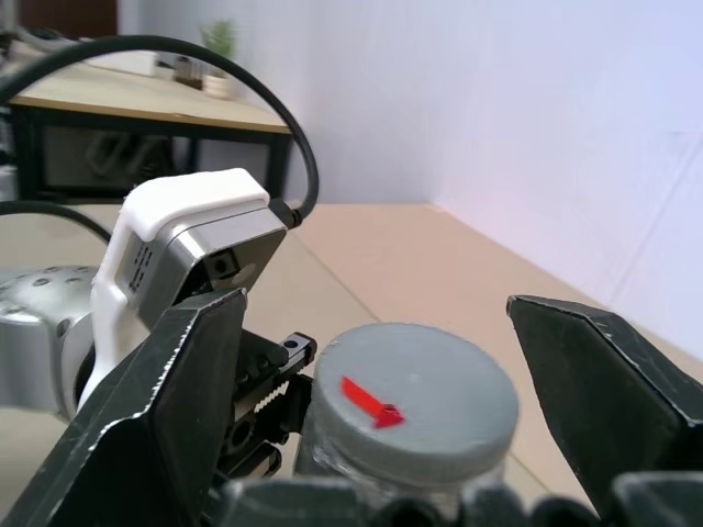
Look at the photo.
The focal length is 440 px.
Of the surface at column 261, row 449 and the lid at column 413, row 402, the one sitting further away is the surface at column 261, row 449.
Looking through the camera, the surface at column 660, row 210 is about 59.8 centimetres away.
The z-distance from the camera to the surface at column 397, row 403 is 9.0 centimetres.
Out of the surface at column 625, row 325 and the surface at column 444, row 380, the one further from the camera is the surface at column 444, row 380.
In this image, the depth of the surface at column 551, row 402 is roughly 8.5 centimetres.
